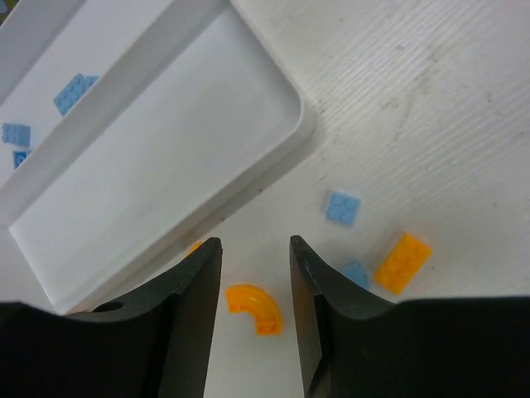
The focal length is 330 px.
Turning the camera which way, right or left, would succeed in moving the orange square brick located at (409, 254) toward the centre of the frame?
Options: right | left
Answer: right
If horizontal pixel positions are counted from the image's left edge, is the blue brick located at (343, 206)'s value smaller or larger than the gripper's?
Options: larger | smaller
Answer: larger
